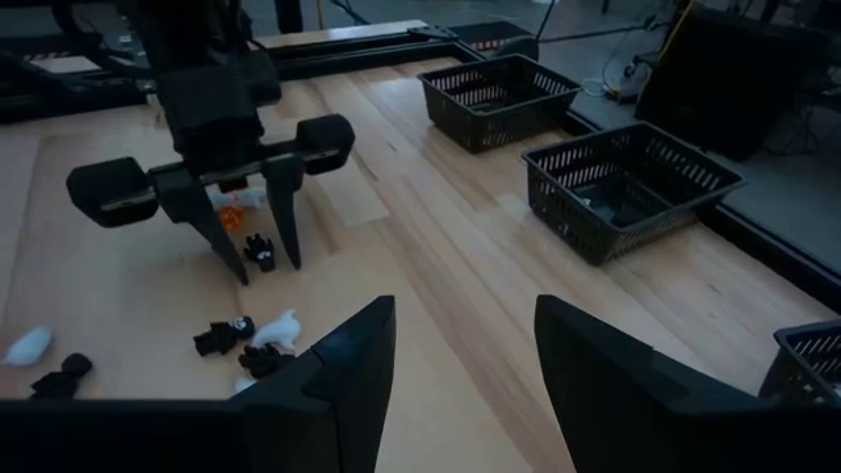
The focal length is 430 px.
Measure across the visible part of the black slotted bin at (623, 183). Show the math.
Real size ≈ 16.3 cm
Edges: (536, 215), (717, 164)
Size in pixels = √((717 - 536)² + (215 - 164)²) = 188 px
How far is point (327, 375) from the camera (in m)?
0.065
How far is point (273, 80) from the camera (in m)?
0.276
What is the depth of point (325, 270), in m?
0.322
